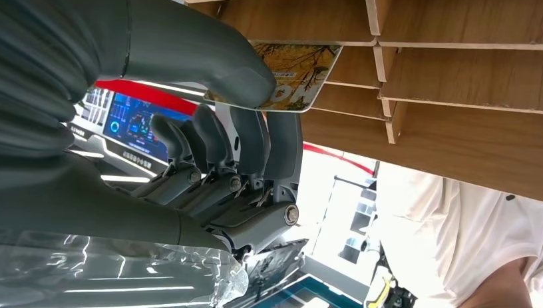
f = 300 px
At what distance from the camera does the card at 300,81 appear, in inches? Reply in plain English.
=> Maybe 5.3 in.
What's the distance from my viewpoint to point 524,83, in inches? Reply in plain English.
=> 4.5 in from the camera.
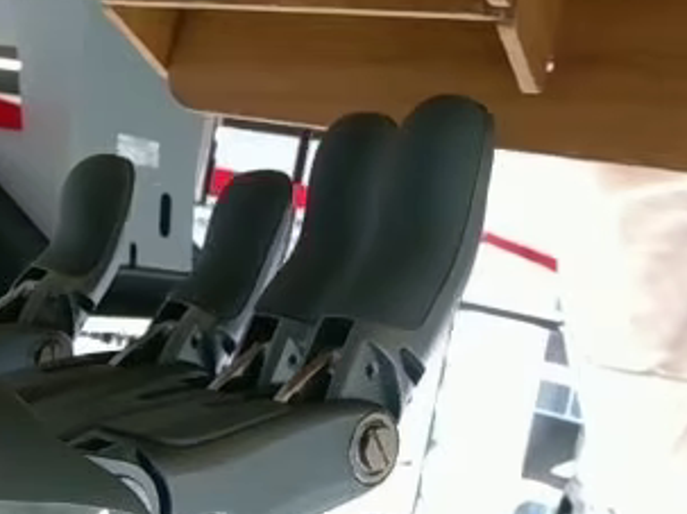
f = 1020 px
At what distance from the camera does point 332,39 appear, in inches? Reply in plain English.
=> Maybe 9.7 in.
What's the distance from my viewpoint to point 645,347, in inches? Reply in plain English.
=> 20.5 in from the camera.
